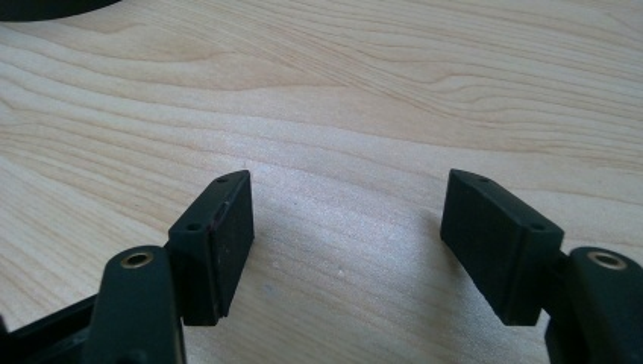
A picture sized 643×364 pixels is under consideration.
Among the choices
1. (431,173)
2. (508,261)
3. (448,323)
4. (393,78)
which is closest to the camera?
(508,261)

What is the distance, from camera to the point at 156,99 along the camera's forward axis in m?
0.137

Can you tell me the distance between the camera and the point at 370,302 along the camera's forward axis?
9.7 centimetres

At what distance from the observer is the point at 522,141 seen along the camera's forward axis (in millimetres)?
123

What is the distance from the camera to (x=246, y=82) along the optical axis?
0.461 feet

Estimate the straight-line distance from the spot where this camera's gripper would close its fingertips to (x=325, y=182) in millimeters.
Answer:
10

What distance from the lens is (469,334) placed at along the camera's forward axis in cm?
9.2

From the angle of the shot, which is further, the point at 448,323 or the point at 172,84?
the point at 172,84

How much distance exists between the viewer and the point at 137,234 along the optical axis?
109 millimetres

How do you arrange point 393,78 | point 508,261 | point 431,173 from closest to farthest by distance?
point 508,261
point 431,173
point 393,78

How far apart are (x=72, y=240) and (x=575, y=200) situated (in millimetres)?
169

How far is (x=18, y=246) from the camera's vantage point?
107 mm

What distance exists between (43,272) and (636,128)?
8.41 inches

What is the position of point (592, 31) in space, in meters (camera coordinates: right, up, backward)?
(0.125, 0.070, -0.152)

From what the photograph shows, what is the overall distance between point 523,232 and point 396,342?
1.92 inches

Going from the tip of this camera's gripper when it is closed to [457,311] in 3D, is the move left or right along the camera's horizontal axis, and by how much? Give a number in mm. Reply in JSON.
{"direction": "right", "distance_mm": 31}

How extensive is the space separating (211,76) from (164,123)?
0.030 meters

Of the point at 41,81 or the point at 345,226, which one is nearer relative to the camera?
the point at 345,226

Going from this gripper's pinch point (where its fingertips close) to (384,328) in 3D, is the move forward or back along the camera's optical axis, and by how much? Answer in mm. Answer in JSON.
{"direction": "back", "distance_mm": 19}

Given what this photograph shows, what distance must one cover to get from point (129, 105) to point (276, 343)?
11.1cm

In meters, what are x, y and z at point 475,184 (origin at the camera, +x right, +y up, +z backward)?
(0.037, -0.001, -0.080)

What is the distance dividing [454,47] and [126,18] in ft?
0.526

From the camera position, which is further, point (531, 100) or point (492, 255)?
point (531, 100)

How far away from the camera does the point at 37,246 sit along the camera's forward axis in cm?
10.7

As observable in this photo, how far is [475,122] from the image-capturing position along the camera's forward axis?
128 millimetres

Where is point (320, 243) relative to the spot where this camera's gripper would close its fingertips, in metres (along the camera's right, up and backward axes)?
(-0.009, -0.013, 0.007)

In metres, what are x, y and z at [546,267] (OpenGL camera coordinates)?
(0.043, -0.017, -0.063)
